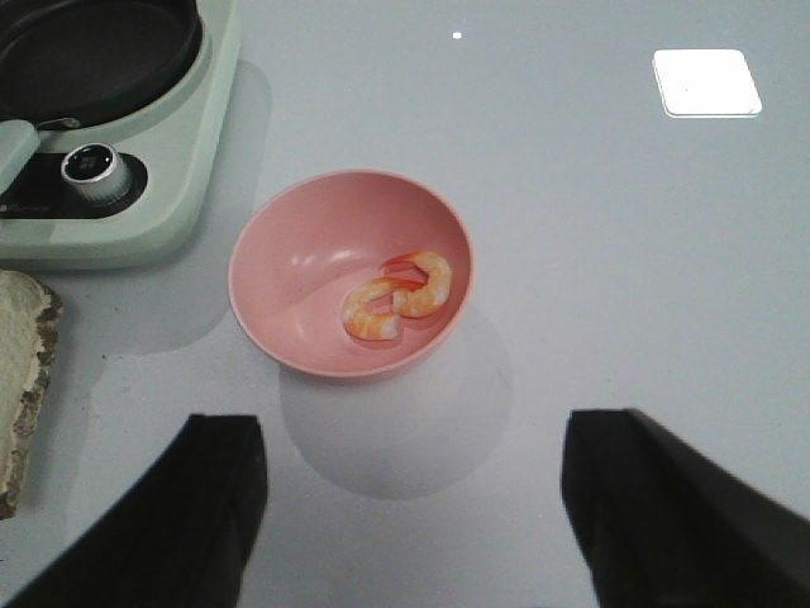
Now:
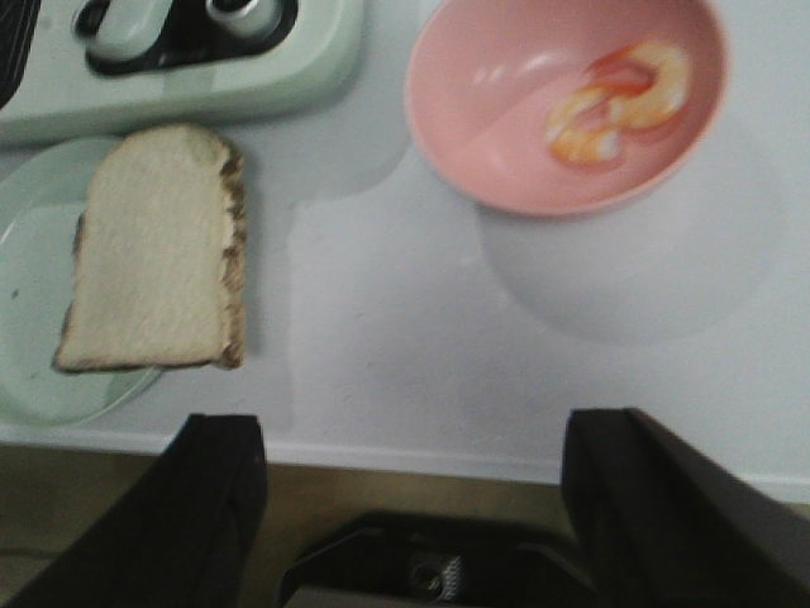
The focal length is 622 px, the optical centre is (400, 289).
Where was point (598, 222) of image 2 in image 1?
[381, 390]
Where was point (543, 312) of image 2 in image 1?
[329, 467]
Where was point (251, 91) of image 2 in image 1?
[82, 248]
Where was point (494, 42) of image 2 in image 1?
[307, 236]
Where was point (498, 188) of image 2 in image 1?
[299, 353]
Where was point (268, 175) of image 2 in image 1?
[87, 325]
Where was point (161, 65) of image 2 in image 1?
[1, 212]
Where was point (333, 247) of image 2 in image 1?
[140, 398]
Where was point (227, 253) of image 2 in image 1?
[25, 397]
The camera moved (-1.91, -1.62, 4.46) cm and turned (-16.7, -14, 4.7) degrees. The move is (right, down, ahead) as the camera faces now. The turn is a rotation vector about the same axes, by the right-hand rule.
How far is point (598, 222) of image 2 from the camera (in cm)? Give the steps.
In image 1: (381, 390)
Lens distortion: small
Corrected for the turn = (381, 390) rotated by (16.7, 14, -4.7) degrees = (537, 202)
Disparity in x = 537 − 598 = -61 px
Pixels from centre = 537 − 400 = 137 px
Depth = (focal length × move right − pixels from centre × move ahead) ÷ disparity = (622 × (-1.91) − 137 × 4.46) ÷ (-61) = (-1188.02 − 611.02) ÷ (-61) = -1799.04 ÷ (-61) = 29.5 cm
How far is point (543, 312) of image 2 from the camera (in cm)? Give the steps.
In image 1: (329, 467)
Lens distortion: small
Corrected for the turn = (329, 467) rotated by (16.7, 14, -4.7) degrees = (489, 280)
Disparity in x = 489 − 543 = -54 px
Pixels from centre = 489 − 400 = 89 px
Depth = (focal length × move right − pixels from centre × move ahead) ÷ disparity = (622 × (-1.91) − 89 × 4.46) ÷ (-54) = (-1188.02 − 396.94) ÷ (-54) = -1584.96 ÷ (-54) = 29.4 cm
